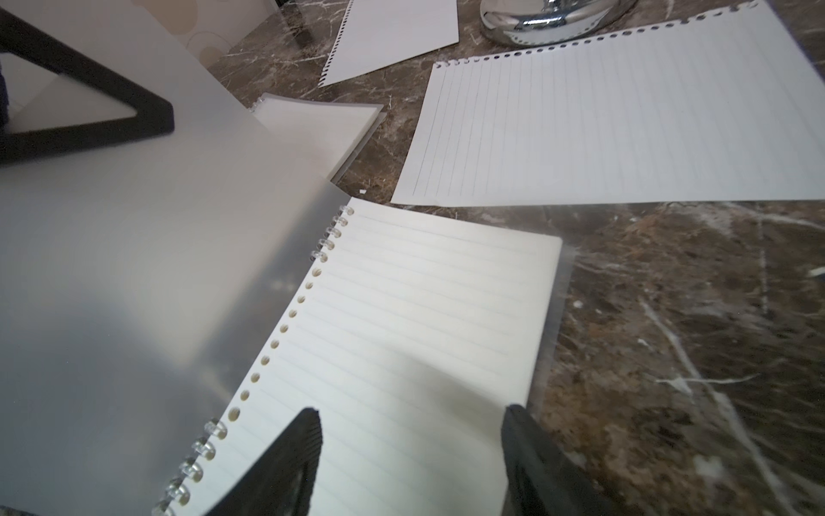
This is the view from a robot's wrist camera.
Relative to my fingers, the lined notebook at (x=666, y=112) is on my right.
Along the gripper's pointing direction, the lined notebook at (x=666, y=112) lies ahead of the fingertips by 14.6 cm.
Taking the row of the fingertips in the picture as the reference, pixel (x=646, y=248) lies above it.
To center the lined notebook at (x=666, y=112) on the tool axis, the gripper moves 16.5 cm to the right and 8.3 cm up.
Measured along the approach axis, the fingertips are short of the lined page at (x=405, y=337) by 6.0 cm.
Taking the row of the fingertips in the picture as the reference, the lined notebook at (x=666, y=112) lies above it.
